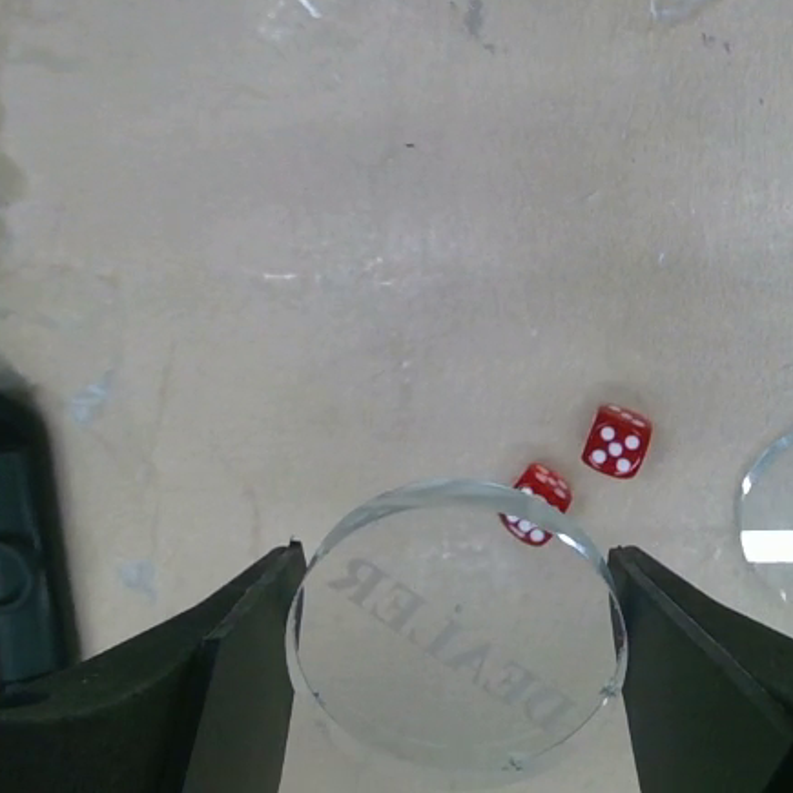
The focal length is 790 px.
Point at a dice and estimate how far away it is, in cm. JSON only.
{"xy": [620, 429], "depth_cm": 23.6}
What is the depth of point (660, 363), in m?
0.24
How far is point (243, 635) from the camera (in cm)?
9.7
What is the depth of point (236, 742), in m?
0.09
